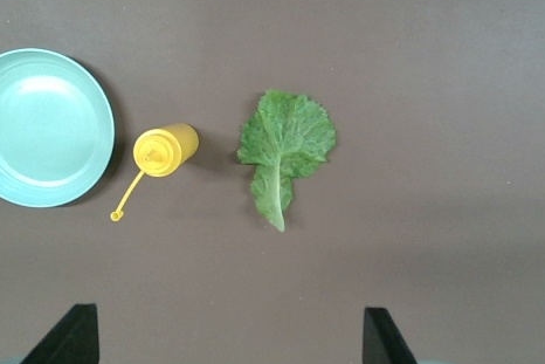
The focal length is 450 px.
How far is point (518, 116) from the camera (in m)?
0.581
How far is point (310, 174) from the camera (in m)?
0.590
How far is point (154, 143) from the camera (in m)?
0.437
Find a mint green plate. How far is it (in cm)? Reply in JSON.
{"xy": [34, 118], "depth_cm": 57.6}
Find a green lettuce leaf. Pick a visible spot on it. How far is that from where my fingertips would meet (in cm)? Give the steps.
Where the fingertips would meet: at (235, 317), depth ≈ 16.4 cm
Green lettuce leaf: at (289, 136), depth ≈ 56.8 cm
Ahead = object depth - fingertip depth = 56.8 - 16.4 = 40.4 cm
Right of the fingertips ≈ 4.2 cm
Down from the fingertips ≈ -8.0 cm
Distance = sqrt(ahead^2 + right^2 + down^2) = sqrt(40.4^2 + 4.2^2 + (-8.0)^2) = 41.4 cm
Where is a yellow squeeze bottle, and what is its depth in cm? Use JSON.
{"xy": [161, 150], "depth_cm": 43.7}
